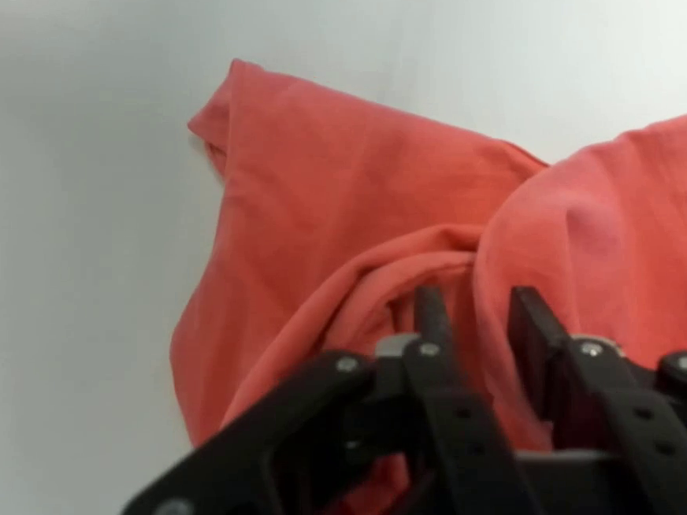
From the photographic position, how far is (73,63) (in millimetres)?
306

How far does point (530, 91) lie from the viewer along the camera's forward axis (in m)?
0.243

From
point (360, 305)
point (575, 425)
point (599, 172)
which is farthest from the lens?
point (599, 172)

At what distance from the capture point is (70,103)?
305mm

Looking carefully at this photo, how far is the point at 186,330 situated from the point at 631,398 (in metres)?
0.197

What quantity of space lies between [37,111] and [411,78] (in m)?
0.199

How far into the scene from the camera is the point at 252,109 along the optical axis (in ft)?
0.800

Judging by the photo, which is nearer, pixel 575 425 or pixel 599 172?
pixel 575 425

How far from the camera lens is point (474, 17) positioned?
25.0 centimetres

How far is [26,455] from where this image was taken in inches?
12.07

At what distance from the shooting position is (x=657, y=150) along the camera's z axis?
8.64 inches

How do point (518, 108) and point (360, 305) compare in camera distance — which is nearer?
point (360, 305)

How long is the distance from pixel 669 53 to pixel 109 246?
0.887 feet

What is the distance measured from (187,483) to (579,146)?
0.208 meters

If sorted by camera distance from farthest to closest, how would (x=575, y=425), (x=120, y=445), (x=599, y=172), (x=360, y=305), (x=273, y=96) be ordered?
1. (x=120, y=445)
2. (x=273, y=96)
3. (x=599, y=172)
4. (x=360, y=305)
5. (x=575, y=425)

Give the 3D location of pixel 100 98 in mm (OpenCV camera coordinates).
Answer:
(-124, -82, 300)

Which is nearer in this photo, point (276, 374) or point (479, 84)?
point (276, 374)

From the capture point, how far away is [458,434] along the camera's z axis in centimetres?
9.2

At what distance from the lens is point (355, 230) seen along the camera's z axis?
9.07 inches

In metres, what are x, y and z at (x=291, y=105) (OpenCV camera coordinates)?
(-0.022, -0.064, 0.242)

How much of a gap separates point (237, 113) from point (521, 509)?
0.206 meters

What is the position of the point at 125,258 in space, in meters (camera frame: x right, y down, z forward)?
(-0.109, 0.001, 0.294)

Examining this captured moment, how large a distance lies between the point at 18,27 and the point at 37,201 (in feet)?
0.314
